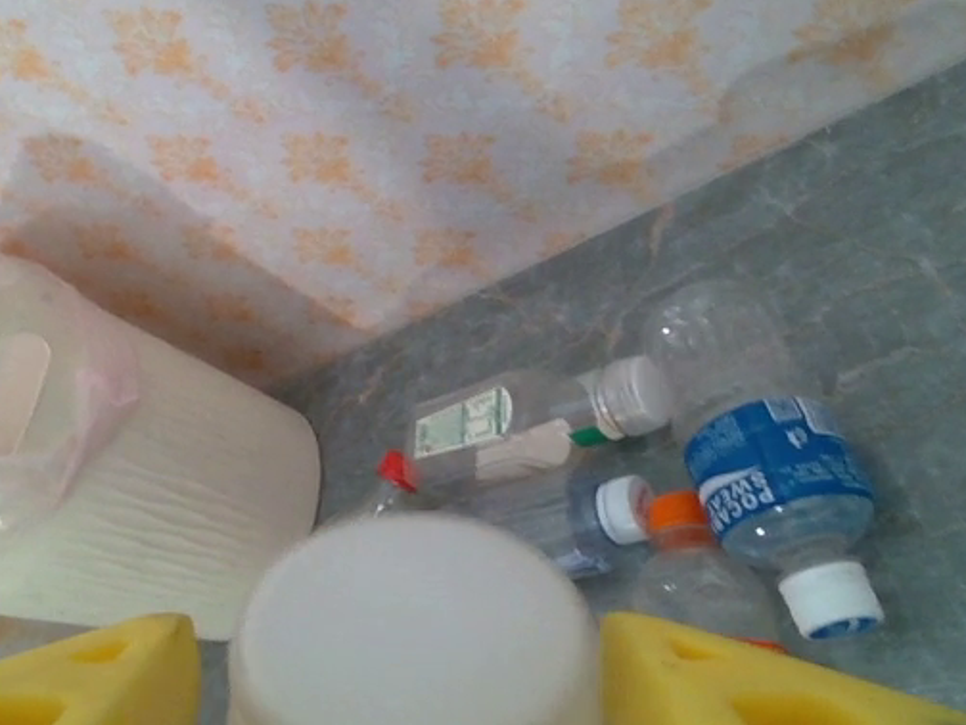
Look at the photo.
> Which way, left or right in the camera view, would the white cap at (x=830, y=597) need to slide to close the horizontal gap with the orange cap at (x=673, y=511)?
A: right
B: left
B
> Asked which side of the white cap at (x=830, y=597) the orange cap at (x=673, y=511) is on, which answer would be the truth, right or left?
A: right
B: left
B
